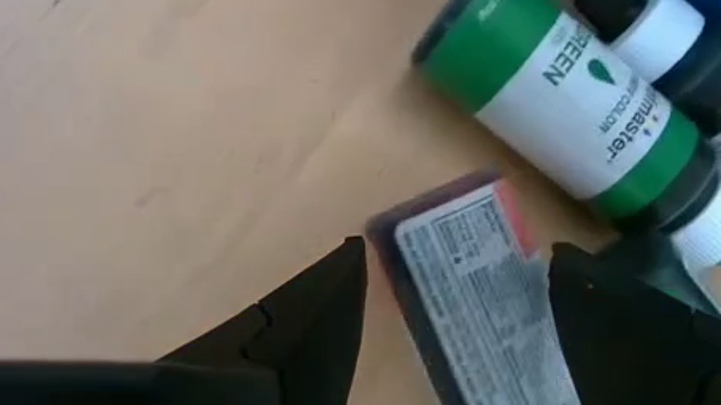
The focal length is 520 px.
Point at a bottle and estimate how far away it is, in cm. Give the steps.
Location: (507, 54)
Endpoints: (575, 196), (658, 93)
Size in pixels = sqrt((658 - 575)**2 + (196 - 93)**2) = 132 px
Actual size ~ 3.3 cm
Depth = focal length * actual size / size in pixels = 520 * 3.3 / 132 = 13.0 cm
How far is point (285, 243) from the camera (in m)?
0.132
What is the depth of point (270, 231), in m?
0.132
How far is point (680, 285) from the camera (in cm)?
12.1
